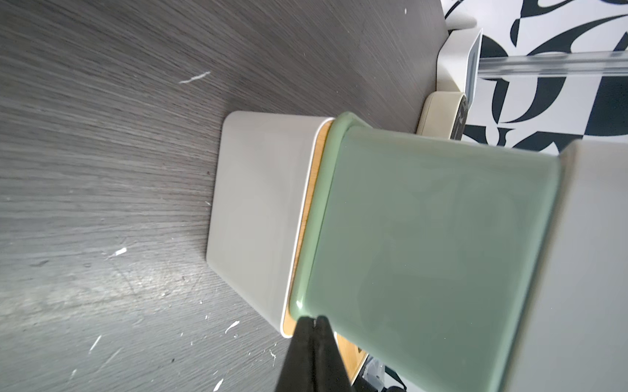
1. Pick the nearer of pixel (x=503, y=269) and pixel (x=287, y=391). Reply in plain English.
The closer one is pixel (x=287, y=391).
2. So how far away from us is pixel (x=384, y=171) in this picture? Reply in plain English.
About 5.0 inches from the camera.
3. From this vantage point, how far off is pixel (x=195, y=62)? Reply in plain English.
It's roughly 6.4 inches from the lens.
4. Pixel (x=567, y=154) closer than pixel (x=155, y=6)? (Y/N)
Y
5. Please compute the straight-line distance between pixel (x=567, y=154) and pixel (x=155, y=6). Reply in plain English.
8.2 inches or so.
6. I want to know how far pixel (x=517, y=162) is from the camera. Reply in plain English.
Roughly 3.9 inches.
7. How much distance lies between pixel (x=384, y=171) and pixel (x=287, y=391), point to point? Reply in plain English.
Just about 3.7 inches.
